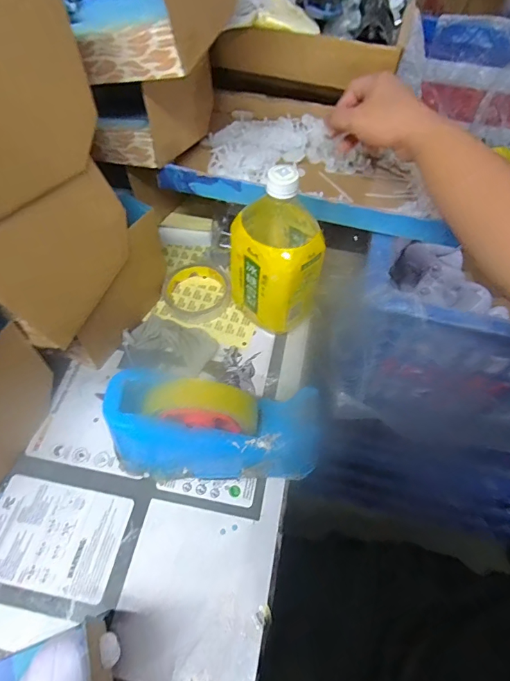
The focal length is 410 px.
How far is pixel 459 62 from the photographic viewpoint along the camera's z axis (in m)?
0.908

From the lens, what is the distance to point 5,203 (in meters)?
0.313

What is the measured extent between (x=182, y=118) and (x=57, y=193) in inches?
7.86

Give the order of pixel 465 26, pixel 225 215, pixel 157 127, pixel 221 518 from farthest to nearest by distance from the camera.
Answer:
pixel 465 26 → pixel 225 215 → pixel 157 127 → pixel 221 518

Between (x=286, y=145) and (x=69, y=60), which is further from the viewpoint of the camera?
(x=286, y=145)

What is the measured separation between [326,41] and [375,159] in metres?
0.153

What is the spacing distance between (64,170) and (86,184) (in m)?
0.028

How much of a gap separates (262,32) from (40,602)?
2.197ft

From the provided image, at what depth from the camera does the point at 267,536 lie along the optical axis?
389mm

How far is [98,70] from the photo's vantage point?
0.392 m

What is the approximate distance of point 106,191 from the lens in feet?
1.287

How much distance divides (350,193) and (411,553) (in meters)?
0.480

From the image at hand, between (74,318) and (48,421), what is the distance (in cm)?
13.3

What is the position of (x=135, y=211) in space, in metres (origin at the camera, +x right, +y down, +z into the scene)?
(-0.136, -0.147, 0.461)

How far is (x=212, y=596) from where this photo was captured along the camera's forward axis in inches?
14.17

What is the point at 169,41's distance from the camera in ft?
1.143

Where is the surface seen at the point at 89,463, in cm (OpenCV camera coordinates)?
(-17.1, 12.8, 42.1)

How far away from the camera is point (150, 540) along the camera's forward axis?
0.383 m

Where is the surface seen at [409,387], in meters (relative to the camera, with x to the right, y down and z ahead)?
(0.217, 0.066, 0.571)

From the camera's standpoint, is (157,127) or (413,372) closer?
(157,127)

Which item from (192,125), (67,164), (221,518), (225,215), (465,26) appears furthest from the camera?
(465,26)

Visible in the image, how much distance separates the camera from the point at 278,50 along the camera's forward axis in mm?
524
